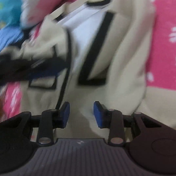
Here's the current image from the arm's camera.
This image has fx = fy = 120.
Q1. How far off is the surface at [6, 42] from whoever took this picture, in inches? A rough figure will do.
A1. Approximately 21 inches.

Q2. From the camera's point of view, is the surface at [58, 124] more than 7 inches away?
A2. no

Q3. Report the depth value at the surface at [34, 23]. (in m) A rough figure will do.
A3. 0.49 metres, roughly.

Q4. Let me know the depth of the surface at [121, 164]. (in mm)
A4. That's 45 millimetres.

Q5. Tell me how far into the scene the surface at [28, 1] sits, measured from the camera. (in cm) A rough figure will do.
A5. Depth: 35 centimetres.

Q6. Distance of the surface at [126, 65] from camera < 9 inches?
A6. yes

